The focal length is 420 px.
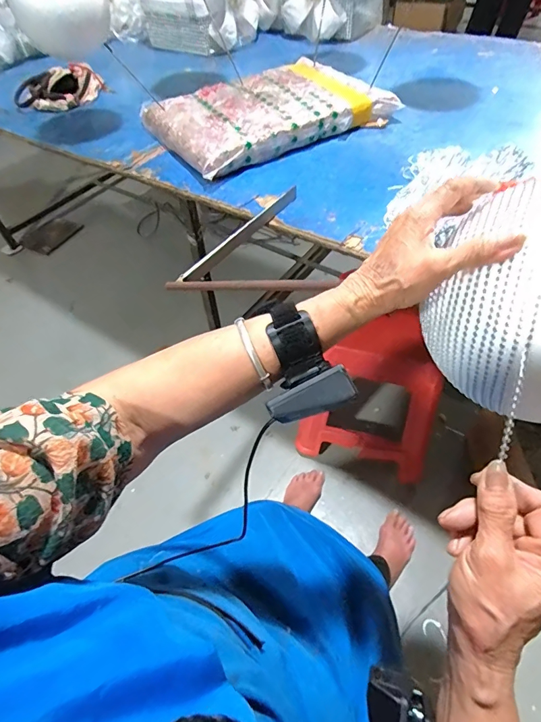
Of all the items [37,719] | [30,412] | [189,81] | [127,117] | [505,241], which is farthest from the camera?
[189,81]

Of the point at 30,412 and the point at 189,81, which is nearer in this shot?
the point at 30,412

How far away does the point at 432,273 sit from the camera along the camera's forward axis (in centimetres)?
29.0

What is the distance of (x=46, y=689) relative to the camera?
0.194m

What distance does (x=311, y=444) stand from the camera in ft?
4.032

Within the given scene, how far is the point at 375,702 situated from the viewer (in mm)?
283

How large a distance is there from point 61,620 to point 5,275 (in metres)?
2.143

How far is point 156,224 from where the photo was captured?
2.167 m

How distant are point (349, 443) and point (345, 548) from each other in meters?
0.393

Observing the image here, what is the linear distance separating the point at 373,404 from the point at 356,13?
137.2 centimetres

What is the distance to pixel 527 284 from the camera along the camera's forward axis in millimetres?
274

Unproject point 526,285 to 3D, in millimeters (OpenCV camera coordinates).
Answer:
(169, -50, 274)

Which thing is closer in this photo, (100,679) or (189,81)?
(100,679)

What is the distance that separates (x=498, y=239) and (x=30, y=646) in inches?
14.04

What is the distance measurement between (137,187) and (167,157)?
162.7cm

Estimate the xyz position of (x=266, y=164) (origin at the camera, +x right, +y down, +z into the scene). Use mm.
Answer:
(-8, -441, 936)

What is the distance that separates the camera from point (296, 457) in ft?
4.193

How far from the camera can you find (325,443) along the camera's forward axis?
4.120 feet

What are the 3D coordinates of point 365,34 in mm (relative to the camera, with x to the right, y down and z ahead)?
(357, -1227, 1566)

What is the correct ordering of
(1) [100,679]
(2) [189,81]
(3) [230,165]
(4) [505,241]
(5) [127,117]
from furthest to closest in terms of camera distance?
(2) [189,81]
(5) [127,117]
(3) [230,165]
(4) [505,241]
(1) [100,679]

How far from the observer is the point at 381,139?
3.292ft

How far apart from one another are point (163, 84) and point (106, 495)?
163.3cm

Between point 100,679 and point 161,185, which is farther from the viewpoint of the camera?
point 161,185
